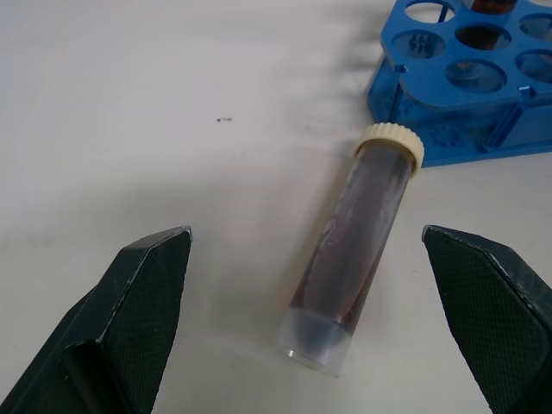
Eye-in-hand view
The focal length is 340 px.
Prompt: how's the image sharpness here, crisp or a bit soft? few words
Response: A bit soft

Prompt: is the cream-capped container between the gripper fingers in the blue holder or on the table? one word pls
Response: Table

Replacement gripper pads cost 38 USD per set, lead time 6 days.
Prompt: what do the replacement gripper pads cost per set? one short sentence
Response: The replacement gripper pads cost 38 USD per set.

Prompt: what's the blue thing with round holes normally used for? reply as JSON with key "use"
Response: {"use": "holding test tubes upright"}

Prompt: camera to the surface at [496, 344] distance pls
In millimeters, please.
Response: I'd estimate 70 mm.

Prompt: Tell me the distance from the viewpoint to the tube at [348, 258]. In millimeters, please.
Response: 136 mm.

